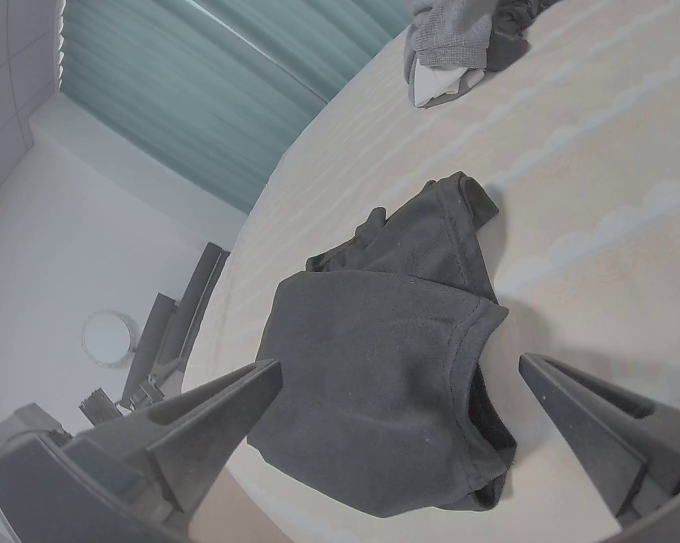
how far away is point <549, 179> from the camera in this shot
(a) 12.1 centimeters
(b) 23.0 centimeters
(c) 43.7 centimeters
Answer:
a
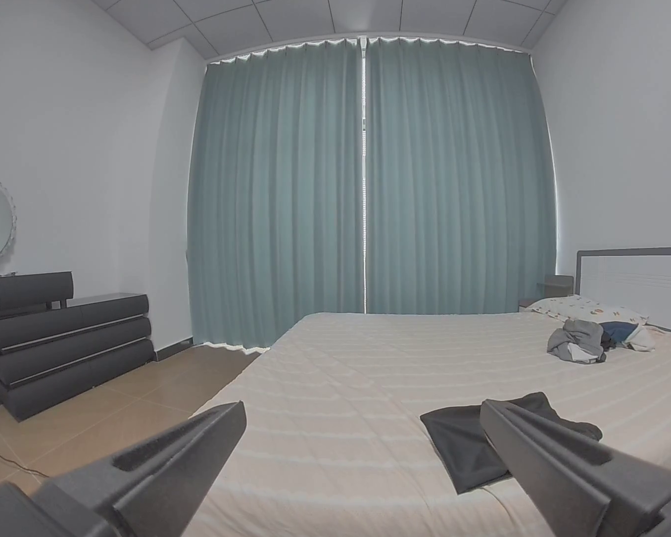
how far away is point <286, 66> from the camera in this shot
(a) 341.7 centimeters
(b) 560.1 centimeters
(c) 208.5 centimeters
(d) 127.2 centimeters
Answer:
c
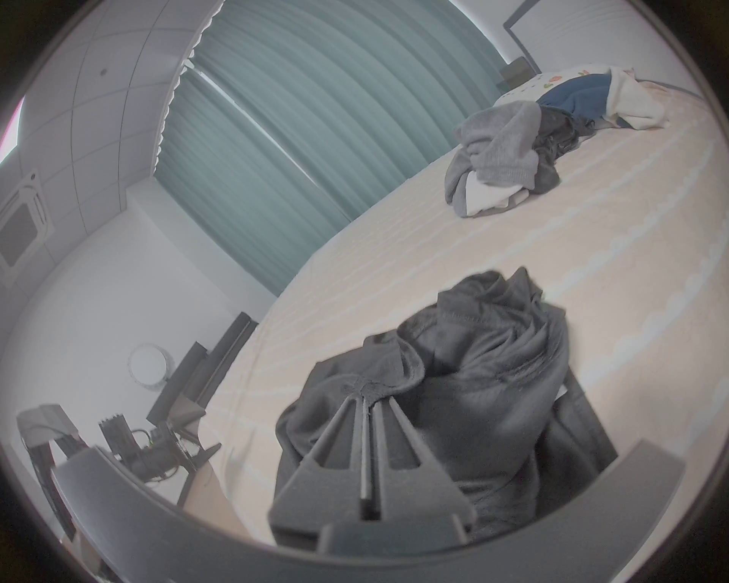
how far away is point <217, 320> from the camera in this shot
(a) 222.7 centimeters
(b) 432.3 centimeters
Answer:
a
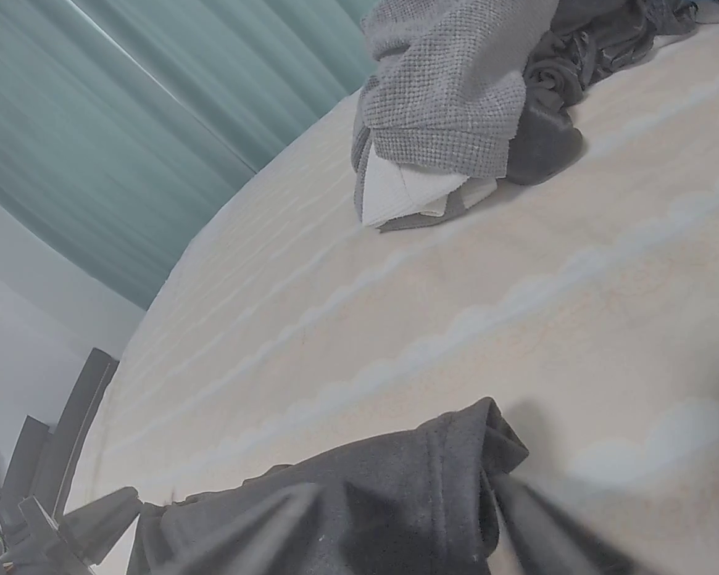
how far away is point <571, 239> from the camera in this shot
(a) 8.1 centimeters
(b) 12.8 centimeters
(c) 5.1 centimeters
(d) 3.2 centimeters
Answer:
b
